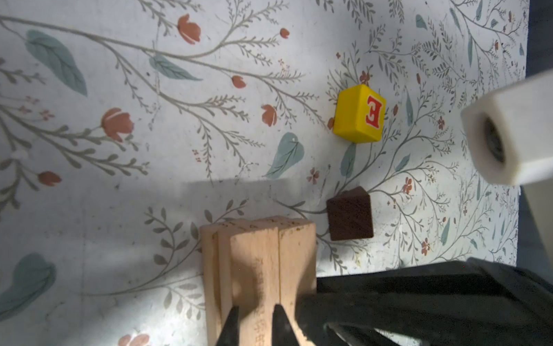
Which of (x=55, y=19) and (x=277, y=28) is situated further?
(x=277, y=28)

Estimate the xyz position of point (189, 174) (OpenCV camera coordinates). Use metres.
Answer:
(-0.043, 0.001, 0.111)

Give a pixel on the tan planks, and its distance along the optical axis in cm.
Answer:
(258,258), 10.1 cm

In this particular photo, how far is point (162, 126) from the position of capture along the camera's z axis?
0.339 feet

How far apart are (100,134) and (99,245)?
4.2cm

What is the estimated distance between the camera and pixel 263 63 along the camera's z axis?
136 mm

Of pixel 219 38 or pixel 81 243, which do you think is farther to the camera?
pixel 219 38

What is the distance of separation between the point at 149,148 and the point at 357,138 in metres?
0.136

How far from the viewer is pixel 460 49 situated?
0.974 ft

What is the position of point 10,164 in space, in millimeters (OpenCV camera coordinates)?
(-93, -3, 73)

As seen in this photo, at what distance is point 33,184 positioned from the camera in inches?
3.02

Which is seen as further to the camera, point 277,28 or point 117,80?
point 277,28

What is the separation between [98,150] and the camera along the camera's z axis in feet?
0.291

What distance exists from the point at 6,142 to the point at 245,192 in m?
0.096

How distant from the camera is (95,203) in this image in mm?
88

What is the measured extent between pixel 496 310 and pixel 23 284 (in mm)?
166

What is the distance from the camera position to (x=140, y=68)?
98 millimetres

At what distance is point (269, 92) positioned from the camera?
0.454 feet
